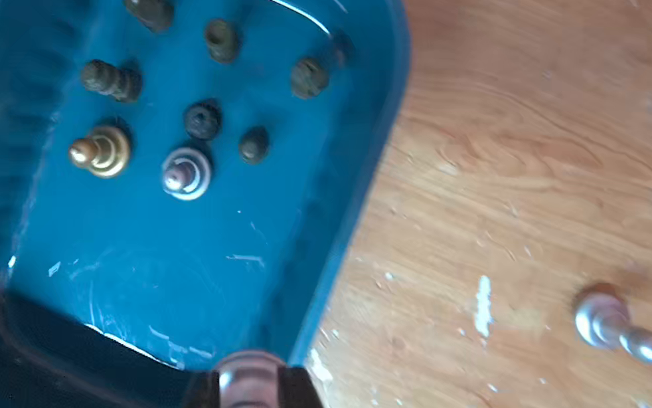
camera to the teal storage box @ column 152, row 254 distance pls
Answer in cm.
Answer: Roughly 23.3 cm
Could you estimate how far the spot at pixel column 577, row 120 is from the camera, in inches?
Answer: Roughly 9.9 in
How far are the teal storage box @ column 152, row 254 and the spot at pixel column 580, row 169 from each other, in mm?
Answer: Roughly 227 mm
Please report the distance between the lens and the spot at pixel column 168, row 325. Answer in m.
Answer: Roughly 0.239 m
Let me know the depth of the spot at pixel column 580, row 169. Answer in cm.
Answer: Roughly 25.4 cm
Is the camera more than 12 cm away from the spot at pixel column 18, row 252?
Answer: Yes
